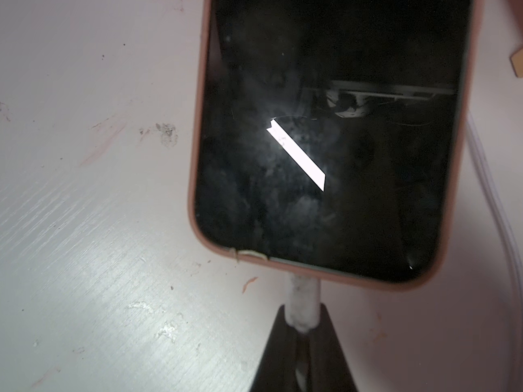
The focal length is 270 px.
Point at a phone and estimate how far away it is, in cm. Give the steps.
Position in the image: (340, 11)
Opposite edges: (198, 86), (465, 108)
Size in pixels = √((465 − 198)² + (108 − 86)²) = 268 px
Physical size ≈ 7.6 cm
Depth = focal length × physical size / size in pixels = 270 × 7.6 / 268 = 7.7 cm
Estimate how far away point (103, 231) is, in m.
0.167
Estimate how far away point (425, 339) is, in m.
0.181
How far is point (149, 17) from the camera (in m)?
0.196
